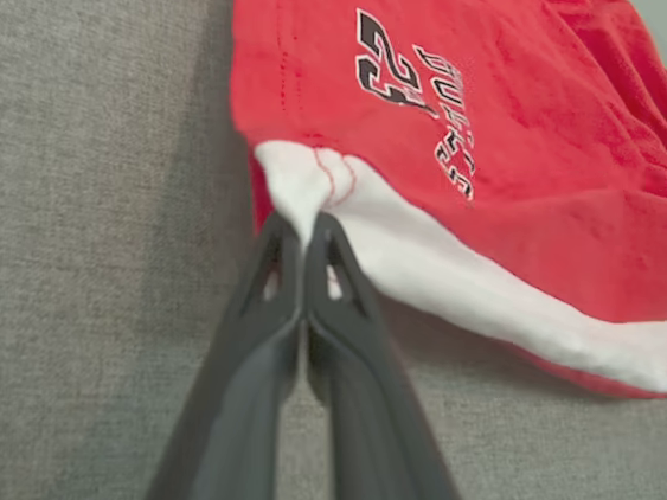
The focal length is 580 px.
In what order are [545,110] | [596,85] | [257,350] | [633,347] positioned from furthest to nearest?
[596,85] > [545,110] > [633,347] > [257,350]

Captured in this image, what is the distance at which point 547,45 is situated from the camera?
287mm

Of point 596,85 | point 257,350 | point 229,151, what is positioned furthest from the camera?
point 596,85

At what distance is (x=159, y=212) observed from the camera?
5.26 inches

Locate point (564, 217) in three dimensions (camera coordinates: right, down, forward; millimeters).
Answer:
(80, -12, 209)

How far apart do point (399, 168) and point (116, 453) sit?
3.87 inches

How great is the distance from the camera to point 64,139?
12.4 centimetres

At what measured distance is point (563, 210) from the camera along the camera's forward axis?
20.9 cm

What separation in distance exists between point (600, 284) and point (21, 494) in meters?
0.196

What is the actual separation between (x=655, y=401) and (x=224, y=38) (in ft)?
0.724

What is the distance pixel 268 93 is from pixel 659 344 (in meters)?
0.178

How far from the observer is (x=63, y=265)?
0.117 meters

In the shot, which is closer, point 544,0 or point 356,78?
point 356,78

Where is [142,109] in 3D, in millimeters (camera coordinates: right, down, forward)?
(-48, -35, 139)

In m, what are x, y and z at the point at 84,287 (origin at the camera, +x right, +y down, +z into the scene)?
(-0.052, 0.008, 0.118)

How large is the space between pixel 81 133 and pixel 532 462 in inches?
6.46

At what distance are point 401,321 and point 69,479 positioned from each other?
0.315ft

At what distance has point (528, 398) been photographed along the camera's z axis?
197 millimetres

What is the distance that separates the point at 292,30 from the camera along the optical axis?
0.156 metres

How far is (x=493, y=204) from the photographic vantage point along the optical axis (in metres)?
0.194

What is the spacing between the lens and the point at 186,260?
0.134 m

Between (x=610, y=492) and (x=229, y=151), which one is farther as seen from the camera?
(x=610, y=492)
